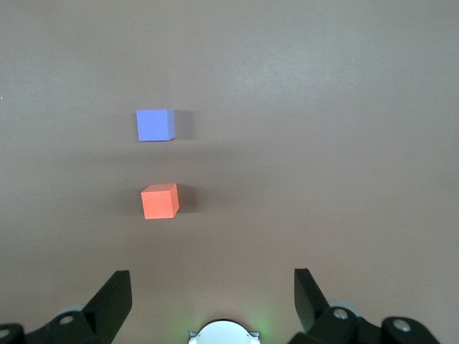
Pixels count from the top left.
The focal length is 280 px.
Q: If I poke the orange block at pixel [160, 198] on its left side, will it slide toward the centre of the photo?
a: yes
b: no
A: a
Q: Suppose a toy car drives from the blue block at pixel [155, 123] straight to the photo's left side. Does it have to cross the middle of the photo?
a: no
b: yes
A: a
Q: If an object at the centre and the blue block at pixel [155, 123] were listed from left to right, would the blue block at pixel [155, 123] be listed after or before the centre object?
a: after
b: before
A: b
